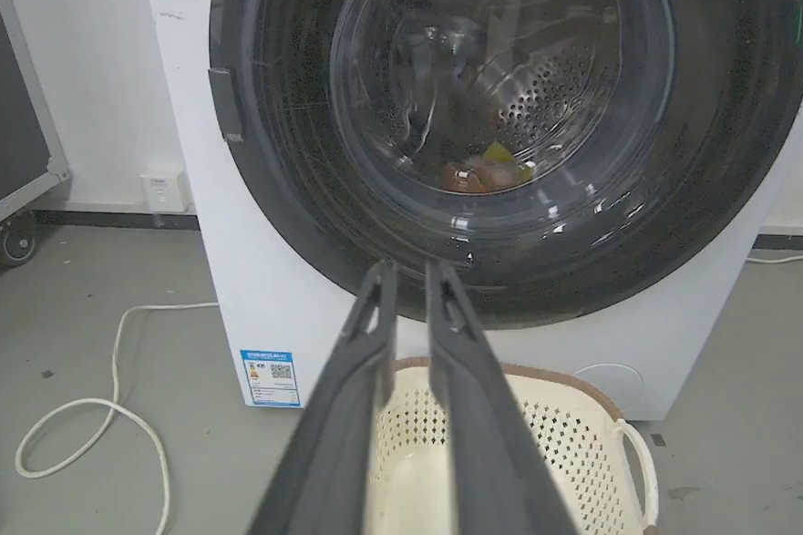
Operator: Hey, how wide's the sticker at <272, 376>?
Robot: About 6.9 centimetres.
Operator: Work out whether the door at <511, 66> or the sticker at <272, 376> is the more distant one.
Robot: That's the sticker.
